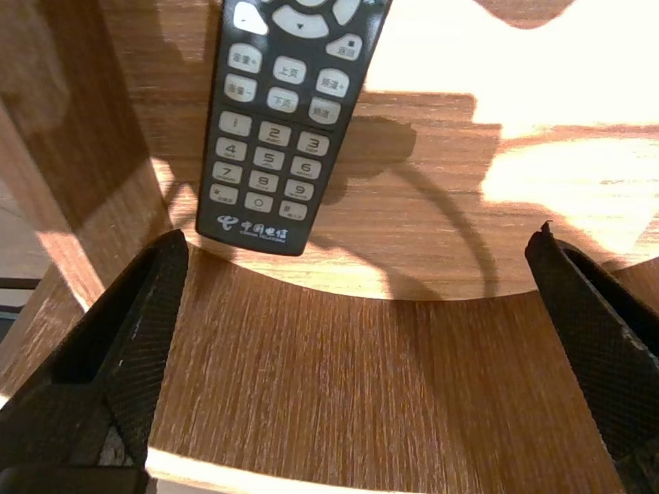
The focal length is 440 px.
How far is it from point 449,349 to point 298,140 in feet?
0.464

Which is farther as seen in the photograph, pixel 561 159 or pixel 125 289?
pixel 561 159

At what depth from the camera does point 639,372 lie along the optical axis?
0.078 meters

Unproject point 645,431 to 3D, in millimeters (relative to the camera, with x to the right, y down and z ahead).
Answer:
(54, 32, 77)

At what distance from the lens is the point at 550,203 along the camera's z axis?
0.671ft

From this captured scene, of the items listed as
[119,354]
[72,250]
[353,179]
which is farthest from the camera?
[353,179]

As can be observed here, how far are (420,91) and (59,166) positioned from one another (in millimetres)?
125

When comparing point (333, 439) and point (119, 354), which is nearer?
point (119, 354)

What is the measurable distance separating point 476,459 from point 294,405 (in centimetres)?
8.4

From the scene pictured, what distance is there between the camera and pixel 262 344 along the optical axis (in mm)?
219

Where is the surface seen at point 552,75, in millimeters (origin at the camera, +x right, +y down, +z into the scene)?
(80, -62, 161)

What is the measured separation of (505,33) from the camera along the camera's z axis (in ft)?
0.495

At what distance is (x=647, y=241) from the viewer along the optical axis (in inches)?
8.69

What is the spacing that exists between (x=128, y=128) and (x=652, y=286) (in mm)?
252

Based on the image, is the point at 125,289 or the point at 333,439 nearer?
the point at 125,289

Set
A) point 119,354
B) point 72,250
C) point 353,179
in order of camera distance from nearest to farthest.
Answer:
point 119,354, point 72,250, point 353,179

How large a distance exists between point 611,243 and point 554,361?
6.5 centimetres

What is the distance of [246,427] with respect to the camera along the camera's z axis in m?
0.189

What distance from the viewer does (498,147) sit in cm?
18.4

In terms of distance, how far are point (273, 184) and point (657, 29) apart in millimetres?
141

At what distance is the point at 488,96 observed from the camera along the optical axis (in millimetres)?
167

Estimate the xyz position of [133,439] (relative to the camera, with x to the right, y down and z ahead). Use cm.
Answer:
(-3.5, 3.5, 7.7)

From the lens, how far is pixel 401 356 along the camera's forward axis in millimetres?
233
